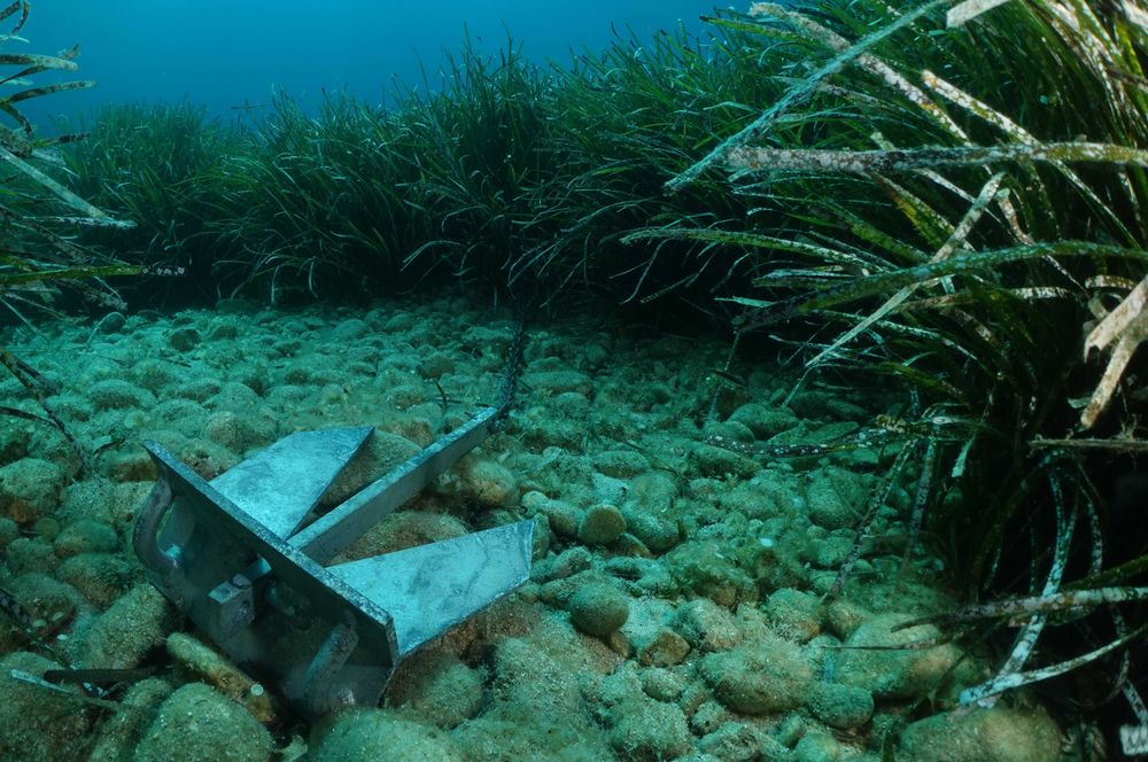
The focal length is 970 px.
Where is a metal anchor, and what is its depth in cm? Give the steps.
Position in the image: (288, 576)
Opposite edges: (137, 549), (526, 576)
Span in pixels = √((526 − 137)² + (576 − 549)²) = 390 px
True span ≈ 48.4 cm
Distance = focal length × true span / span in pixels = 970 × 48.4 / 390 = 120.4 cm
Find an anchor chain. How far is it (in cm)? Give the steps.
Position in the image: (511, 374)
Opposite edges: (497, 429), (524, 318)
Span in pixels = √((524 − 497)² + (429 − 318)²) = 114 px
True span ≈ 24.3 cm
Distance = focal length × true span / span in pixels = 970 × 24.3 / 114 = 206.8 cm
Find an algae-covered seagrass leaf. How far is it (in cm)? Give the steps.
Position in the image: (742, 241)
Opposite edges: (622, 236), (863, 262)
Span in pixels = √((863 − 622)² + (262 − 236)²) = 242 px
True span ≈ 31.3 cm
Distance = focal length × true span / span in pixels = 970 × 31.3 / 242 = 125.5 cm
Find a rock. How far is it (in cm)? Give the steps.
Position in the image: (894, 661)
Opposite edges: (836, 658), (956, 660)
Span in pixels = √((956 − 836)² + (660 − 658)²) = 120 px
True span ≈ 14.7 cm
Distance = focal length × true span / span in pixels = 970 × 14.7 / 120 = 118.8 cm
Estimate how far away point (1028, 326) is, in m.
1.21
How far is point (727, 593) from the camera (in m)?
1.35
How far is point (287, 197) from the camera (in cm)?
284.5
